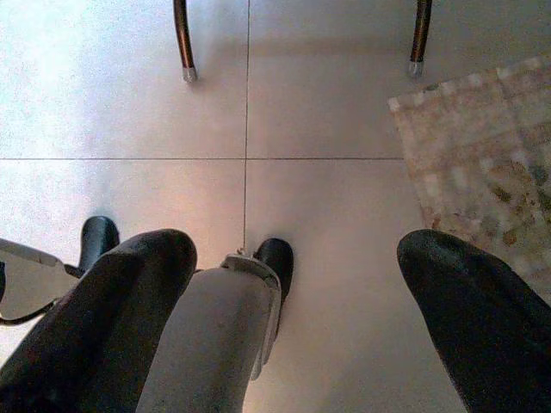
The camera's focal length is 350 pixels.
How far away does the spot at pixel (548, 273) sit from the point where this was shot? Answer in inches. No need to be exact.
The depth is 23 inches.
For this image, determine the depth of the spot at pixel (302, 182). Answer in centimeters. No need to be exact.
I'd say 61 centimeters.
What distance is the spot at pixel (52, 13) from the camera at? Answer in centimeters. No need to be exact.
Approximately 65 centimeters.
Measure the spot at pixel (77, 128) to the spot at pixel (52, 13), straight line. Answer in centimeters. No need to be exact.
They're about 23 centimeters apart.
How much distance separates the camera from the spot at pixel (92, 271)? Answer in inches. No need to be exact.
Roughly 3 inches.
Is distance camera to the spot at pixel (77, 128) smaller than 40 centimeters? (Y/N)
N.
